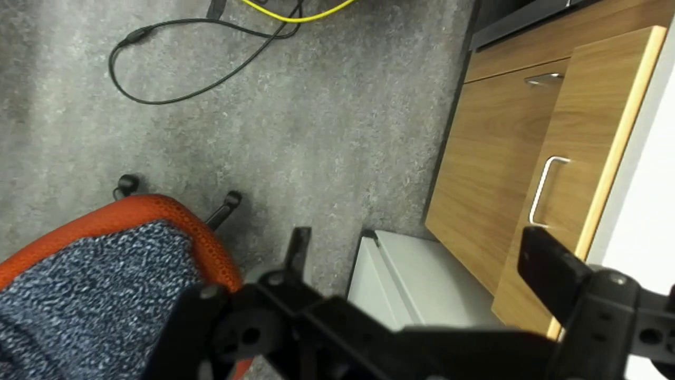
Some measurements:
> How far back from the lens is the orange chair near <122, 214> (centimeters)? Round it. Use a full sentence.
The camera is separated from the orange chair near <122, 214> by 81 centimeters.
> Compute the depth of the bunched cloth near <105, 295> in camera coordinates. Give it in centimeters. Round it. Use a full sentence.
The bunched cloth near <105, 295> sits 77 centimeters from the camera.
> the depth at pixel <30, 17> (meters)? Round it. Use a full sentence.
Pixel <30, 17> sits 1.26 meters from the camera.
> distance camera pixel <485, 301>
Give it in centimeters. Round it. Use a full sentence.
The distance from the camera to pixel <485, 301> is 94 centimeters.
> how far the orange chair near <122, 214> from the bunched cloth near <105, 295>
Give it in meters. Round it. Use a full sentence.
The orange chair near <122, 214> and the bunched cloth near <105, 295> are 0.17 meters apart.
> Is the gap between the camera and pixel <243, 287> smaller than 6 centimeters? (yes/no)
No.
